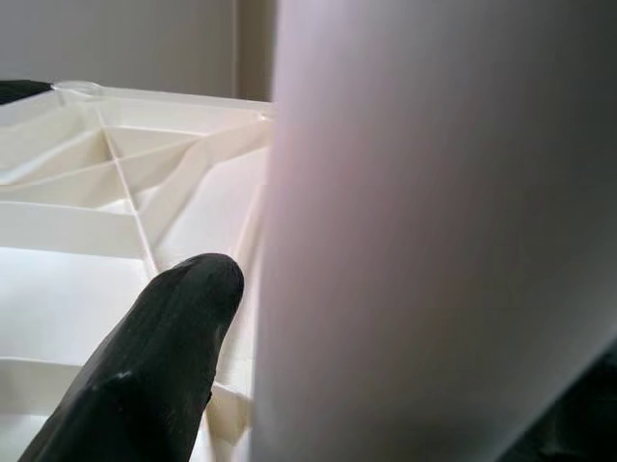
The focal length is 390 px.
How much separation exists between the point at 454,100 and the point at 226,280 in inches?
2.23

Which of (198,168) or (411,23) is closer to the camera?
(411,23)

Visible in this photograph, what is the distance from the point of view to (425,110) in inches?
2.38

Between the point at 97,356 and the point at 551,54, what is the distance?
0.083 m

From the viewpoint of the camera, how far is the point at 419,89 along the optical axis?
0.060 m

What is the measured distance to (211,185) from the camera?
303 mm

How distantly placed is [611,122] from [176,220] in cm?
22.5

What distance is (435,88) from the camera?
0.191ft

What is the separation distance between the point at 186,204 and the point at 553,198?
0.238 m

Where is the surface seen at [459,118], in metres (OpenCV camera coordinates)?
(0.022, -0.016, 0.058)

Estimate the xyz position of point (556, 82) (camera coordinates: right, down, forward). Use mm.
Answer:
(33, -19, 52)

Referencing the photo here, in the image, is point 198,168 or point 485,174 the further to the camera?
point 198,168

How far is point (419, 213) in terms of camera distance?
0.218ft

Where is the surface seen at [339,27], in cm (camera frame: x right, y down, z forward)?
(0.5, -3.1, 6.0)

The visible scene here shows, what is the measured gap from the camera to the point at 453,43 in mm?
56

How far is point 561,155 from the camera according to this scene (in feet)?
0.183

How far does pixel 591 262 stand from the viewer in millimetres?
67

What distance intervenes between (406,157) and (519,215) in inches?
0.78

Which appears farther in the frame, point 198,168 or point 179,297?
point 198,168

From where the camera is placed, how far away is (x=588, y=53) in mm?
50

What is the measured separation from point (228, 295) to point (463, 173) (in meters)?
0.053
